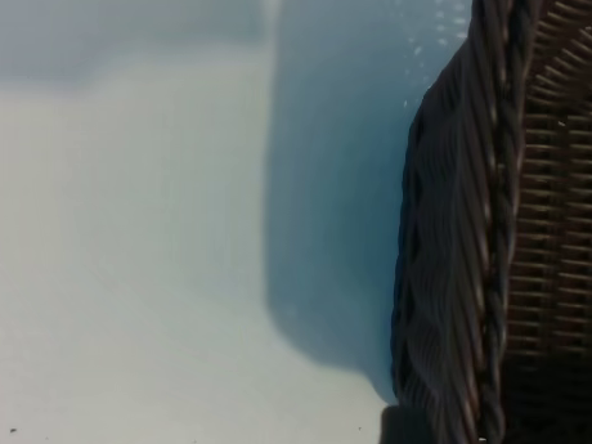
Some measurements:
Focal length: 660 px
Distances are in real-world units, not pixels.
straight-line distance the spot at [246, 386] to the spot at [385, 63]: 15 cm
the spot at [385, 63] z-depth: 28 cm
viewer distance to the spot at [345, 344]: 28 cm
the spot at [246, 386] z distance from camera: 26 cm
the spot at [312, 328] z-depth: 27 cm
